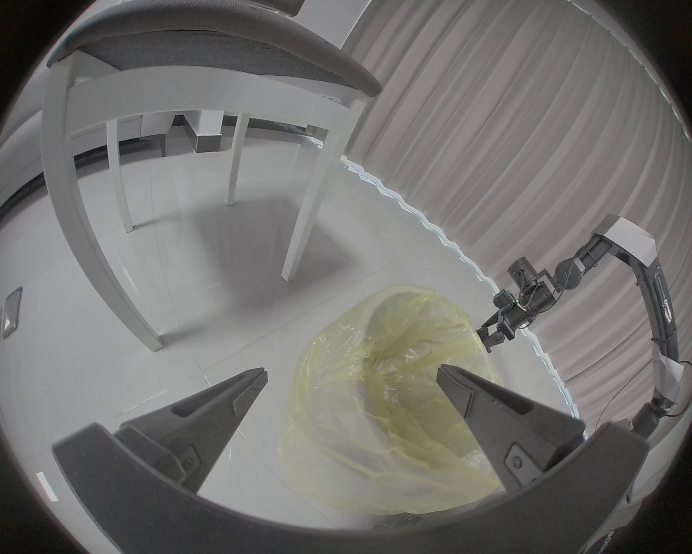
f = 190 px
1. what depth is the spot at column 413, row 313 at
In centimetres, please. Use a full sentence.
From where the picture was taken, the spot at column 413, row 313 is about 25.8 cm away.
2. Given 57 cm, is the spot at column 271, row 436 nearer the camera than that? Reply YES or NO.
YES.
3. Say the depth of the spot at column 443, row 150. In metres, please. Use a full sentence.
The camera sees the spot at column 443, row 150 at a depth of 1.041 m.
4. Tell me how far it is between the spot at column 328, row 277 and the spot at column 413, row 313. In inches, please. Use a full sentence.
A straight line from the spot at column 328, row 277 to the spot at column 413, row 313 would be 12.7 in long.
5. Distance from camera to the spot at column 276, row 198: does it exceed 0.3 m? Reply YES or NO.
YES.
